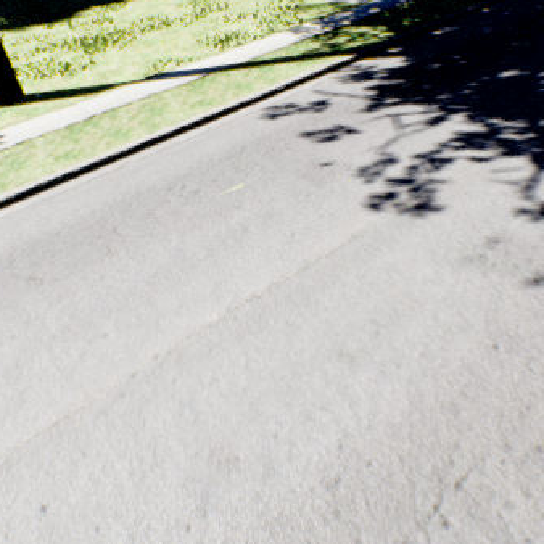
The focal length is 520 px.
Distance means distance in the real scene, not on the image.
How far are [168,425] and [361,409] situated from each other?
1467 mm

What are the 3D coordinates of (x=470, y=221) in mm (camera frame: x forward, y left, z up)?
(5667, -2136, 588)

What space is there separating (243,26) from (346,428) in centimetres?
1353

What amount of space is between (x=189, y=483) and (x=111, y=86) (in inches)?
400

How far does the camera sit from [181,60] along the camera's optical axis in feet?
39.9

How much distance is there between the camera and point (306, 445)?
154 inches

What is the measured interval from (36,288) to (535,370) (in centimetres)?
491

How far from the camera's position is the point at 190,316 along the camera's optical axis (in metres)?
5.08

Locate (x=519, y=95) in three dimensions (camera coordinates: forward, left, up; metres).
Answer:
(7.96, -3.89, 2.82)

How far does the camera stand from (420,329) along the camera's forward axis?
4.60 m

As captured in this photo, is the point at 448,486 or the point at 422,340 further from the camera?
the point at 422,340

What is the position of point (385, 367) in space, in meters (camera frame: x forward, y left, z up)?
(4.34, -0.89, -0.72)

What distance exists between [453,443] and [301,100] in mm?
6870

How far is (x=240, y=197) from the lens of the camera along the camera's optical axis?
6.71 meters

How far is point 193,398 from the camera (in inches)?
171

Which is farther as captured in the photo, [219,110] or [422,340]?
[219,110]

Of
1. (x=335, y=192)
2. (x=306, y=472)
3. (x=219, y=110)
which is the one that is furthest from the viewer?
(x=219, y=110)

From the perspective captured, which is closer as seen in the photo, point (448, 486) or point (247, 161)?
point (448, 486)

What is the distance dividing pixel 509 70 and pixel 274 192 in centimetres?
535

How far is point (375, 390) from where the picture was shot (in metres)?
4.19

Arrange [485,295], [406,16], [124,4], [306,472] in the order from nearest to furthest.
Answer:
[306,472] → [485,295] → [406,16] → [124,4]

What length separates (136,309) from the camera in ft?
17.3

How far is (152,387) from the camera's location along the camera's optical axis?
449cm
